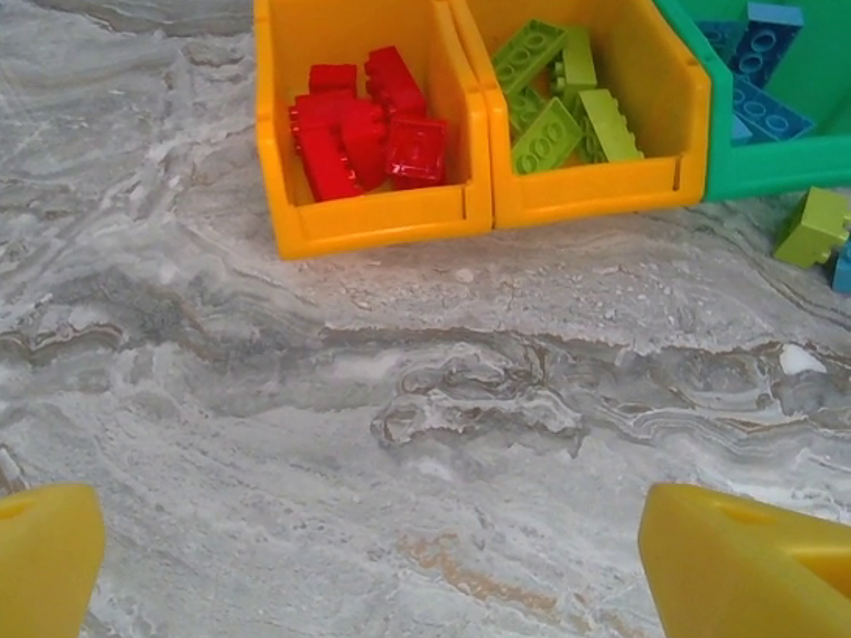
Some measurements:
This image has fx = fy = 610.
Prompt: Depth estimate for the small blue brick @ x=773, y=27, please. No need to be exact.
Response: The camera is 37cm from the small blue brick @ x=773, y=27.

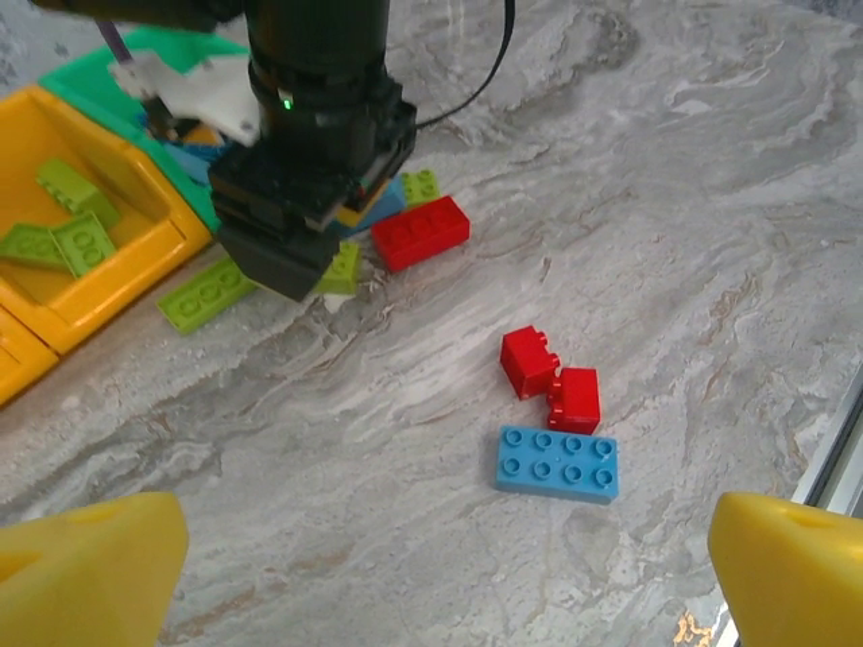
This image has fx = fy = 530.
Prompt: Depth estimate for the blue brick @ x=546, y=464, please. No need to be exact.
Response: The camera is 28cm from the blue brick @ x=546, y=464.

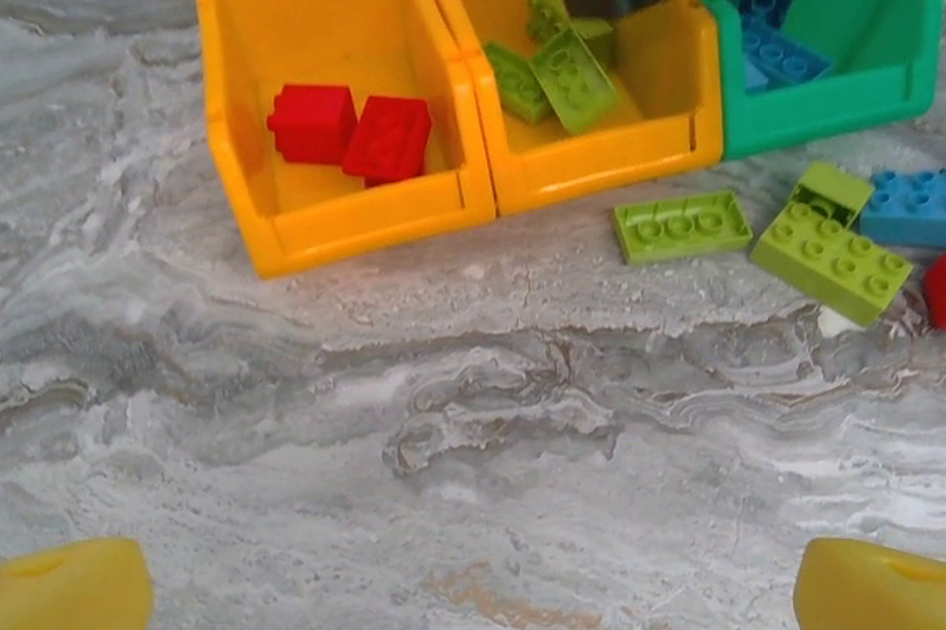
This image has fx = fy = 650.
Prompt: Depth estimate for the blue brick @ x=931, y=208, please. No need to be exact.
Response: The camera is 31cm from the blue brick @ x=931, y=208.

